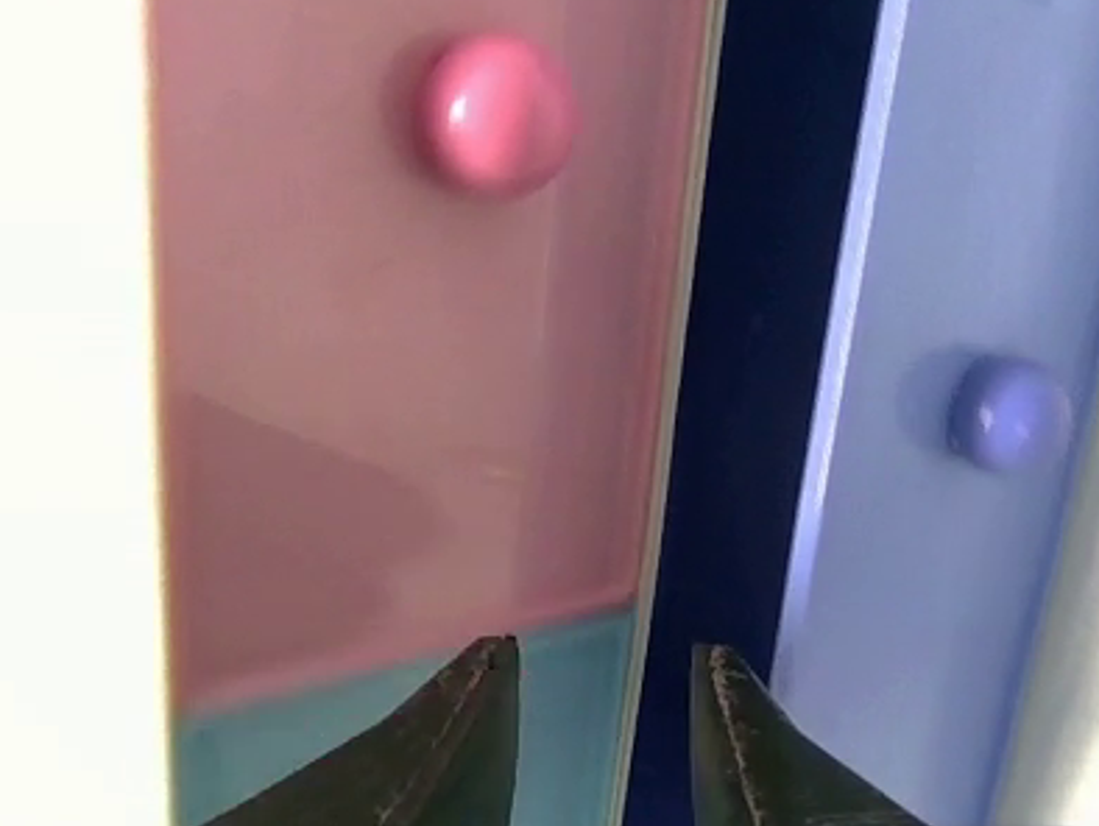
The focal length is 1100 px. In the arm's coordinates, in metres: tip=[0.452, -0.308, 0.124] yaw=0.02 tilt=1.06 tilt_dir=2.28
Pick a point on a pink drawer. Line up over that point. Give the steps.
Pink drawer: pixel (417, 366)
Going straight down, the gripper lands at: (757, 635)
Error right in the picture ~ -0.014 m
Error up in the picture ~ 0.040 m
Picture right, in the arm's axes = (cos(yaw), sin(yaw)) = (cos(0.02), sin(0.02)) = (1.000, 0.020)
Picture up, in the arm's axes = (-sin(yaw), cos(yaw)) = (-0.020, 1.000)
Move = error right * picture right + error up * picture up = -0.014 * (1.000, 0.020) + 0.040 * (-0.020, 1.000) = (-0.015, 0.040) m
Target = tip + move = (0.452, -0.308) + (-0.015, 0.040) = (0.437, -0.268) m
Distance to move = sqrt((-0.015)**2 + 0.040**2) = 0.043 m
Lined up before moving (within 0.02 m)? 0.043 >= 0.02, so no
